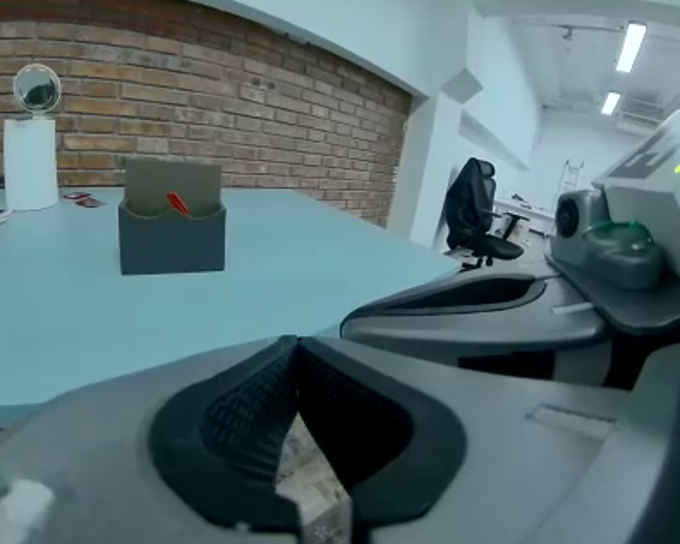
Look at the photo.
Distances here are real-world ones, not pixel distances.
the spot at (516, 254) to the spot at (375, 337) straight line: 2.45 m
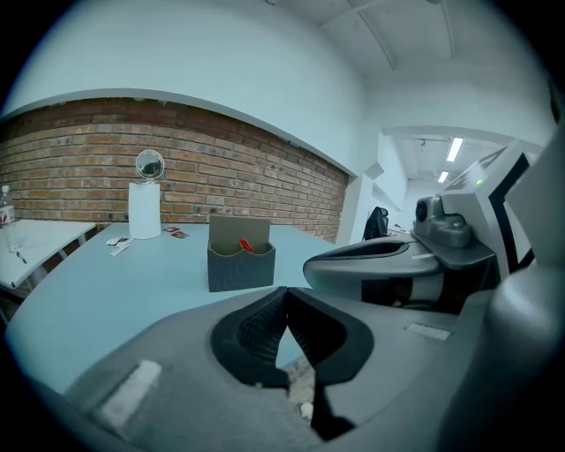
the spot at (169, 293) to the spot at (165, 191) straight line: 0.60 m
